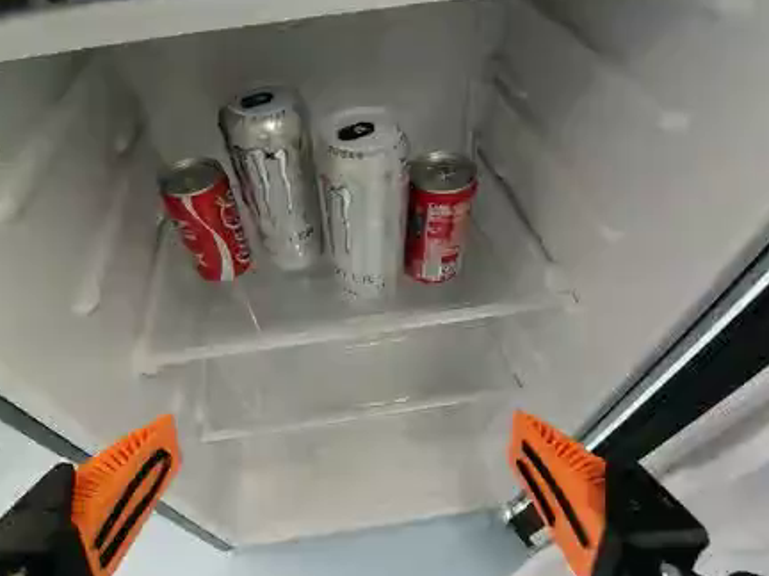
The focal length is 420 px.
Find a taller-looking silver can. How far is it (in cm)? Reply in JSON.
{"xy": [262, 120], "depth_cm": 30.5}
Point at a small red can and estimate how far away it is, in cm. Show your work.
Pixel: (198, 200)
Edge pixels: (184, 161), (227, 280)
Size in pixels = √((227 − 184)² + (280 − 161)²) = 127 px
Real size ≈ 11.0 cm
Distance = focal length × real size / size in pixels = 420 × 11.0 / 127 = 36.4 cm
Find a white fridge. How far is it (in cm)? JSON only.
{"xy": [657, 66], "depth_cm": 25.2}
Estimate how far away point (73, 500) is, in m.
0.123
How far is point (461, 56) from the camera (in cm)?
46.0
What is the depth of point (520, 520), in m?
0.598
